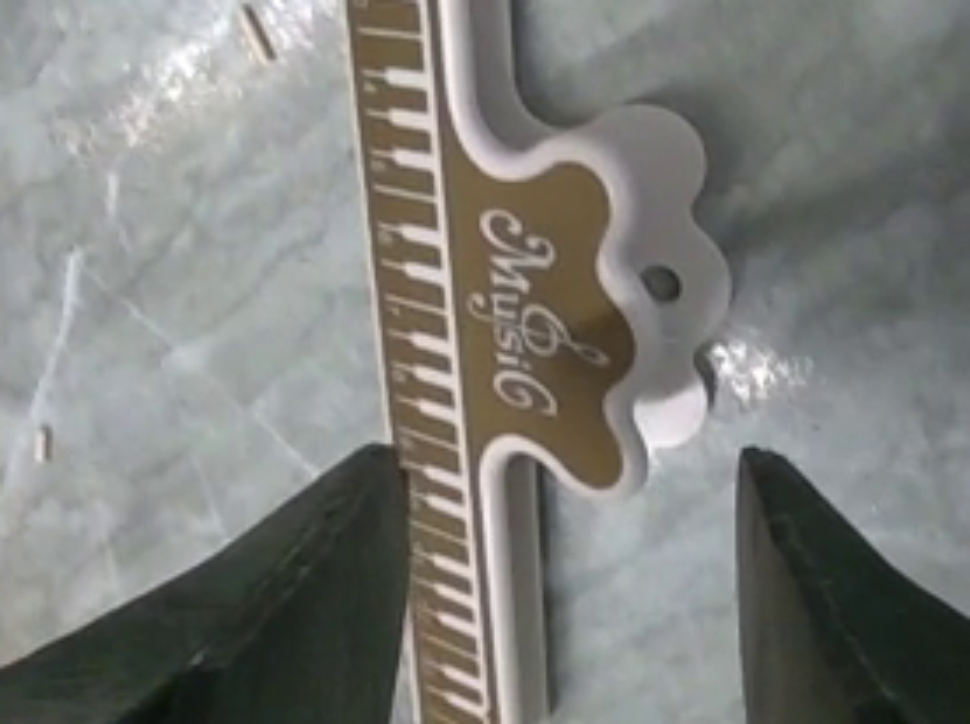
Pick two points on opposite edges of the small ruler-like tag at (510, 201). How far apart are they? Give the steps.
Real size ≈ 4.3 cm
Edge pixels: (371, 216), (702, 182)
Size in pixels = √((702 - 371)² + (216 - 182)²) = 333 px
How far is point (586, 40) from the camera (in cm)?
16.7
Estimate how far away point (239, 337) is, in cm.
19.6
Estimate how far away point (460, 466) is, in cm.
18.2
